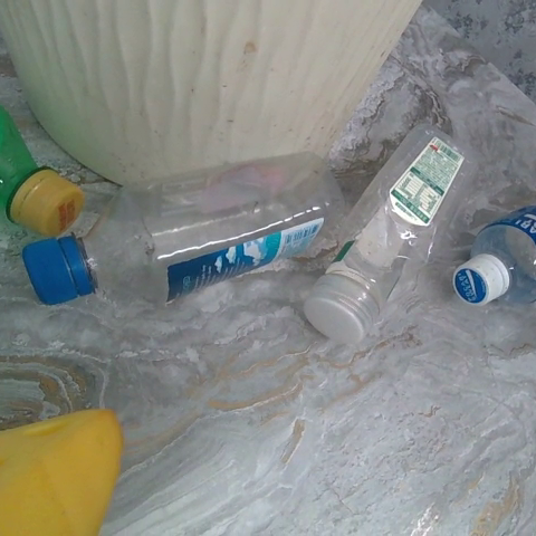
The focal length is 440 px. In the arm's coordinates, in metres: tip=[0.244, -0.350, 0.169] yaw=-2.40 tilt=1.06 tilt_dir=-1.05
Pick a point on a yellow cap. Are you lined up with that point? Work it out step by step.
Yellow cap: at (47, 201)
Going straight down, the gripper lands at: (226, 496)
Error right in the image ≈ -0.108 m
Error up in the image ≈ 0.115 m
Image right, in the arm's axes = (cos(yaw), sin(yaw)) = (cos(-2.40), sin(-2.40)) = (-0.737, -0.675)
Image up, in the arm's axes = (-sin(yaw), cos(yaw)) = (0.675, -0.737)
Move = error right × image right + error up × image up = -0.108 × (-0.737, -0.675) + 0.115 × (0.675, -0.737) = (0.157, -0.012) m
Goal = tip + move = (0.244, -0.350) + (0.157, -0.012) = (0.401, -0.362) m
Length of the move = √(0.157² + (-0.012)²) = 0.157 m
Lined up (within 0.02 m)? 0.157 ≥ 0.02, so no
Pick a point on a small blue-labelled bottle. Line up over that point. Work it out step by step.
Small blue-labelled bottle: at (523, 257)
Going straight down, the gripper lands at: (226, 496)
Error right in the image ≈ 0.169 m
Error up in the image ≈ 0.144 m
Image right, in the arm's axes = (cos(yaw), sin(yaw)) = (cos(-2.40), sin(-2.40)) = (-0.737, -0.675)
Image up, in the arm's axes = (-sin(yaw), cos(yaw)) = (0.675, -0.737)
Move = error right × image right + error up × image up = 0.169 × (-0.737, -0.675) + 0.144 × (0.675, -0.737) = (-0.027, -0.220) m
Goal = tip + move = (0.244, -0.350) + (-0.027, -0.220) = (0.217, -0.570) m
Length of the move = √((-0.027)² + (-0.220)²) = 0.222 m
Lined up to begin with (within 0.02 m)? 0.222 ≥ 0.02, so no
